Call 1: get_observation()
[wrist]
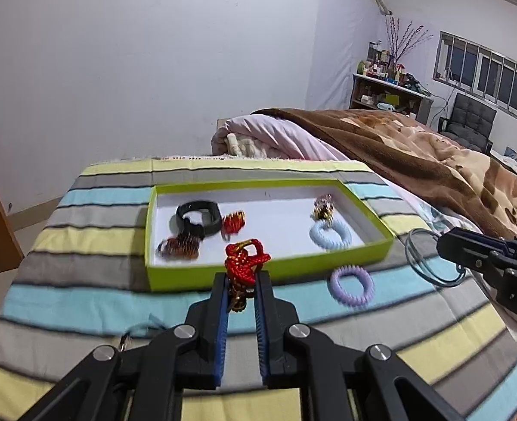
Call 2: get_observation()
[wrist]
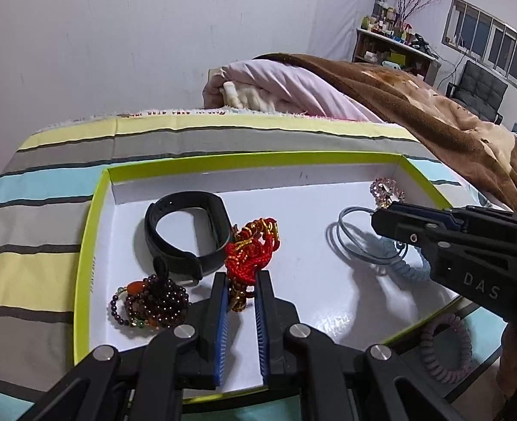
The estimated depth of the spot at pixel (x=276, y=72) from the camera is 52.9 centimetres.
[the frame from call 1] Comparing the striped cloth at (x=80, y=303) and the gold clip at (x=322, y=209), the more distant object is the gold clip.
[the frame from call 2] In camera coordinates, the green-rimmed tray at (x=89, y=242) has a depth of 12.0 centimetres.
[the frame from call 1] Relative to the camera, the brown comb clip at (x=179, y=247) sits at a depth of 26.4 centimetres.
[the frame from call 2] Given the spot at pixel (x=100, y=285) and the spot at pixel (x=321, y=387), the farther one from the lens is the spot at pixel (x=100, y=285).
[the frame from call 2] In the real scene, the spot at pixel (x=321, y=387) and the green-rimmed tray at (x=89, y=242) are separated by 12.8 centimetres, point to point.
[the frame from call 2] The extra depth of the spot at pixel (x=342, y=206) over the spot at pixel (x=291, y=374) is 15.4 centimetres.
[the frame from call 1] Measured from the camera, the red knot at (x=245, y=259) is 12.0 centimetres away.
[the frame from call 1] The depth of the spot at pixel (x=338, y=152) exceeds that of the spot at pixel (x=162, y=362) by 60.1 centimetres.
